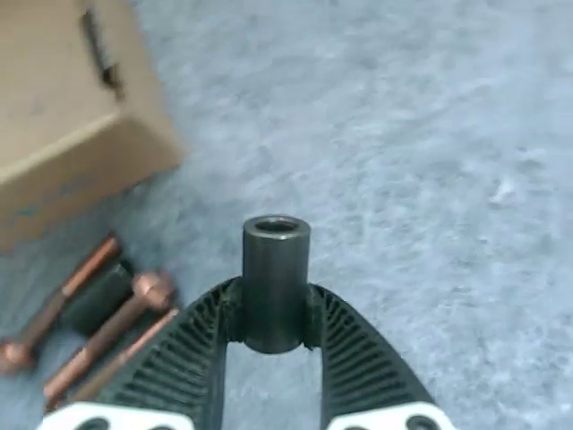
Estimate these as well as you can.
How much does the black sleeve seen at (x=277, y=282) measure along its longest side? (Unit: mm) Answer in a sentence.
Measured along its longest side, the black sleeve seen at (x=277, y=282) is about 39 mm.
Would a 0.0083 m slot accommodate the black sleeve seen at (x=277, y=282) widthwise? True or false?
False
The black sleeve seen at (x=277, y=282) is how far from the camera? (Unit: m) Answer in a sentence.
In this image, the depth of the black sleeve seen at (x=277, y=282) is roughly 0.110 m.
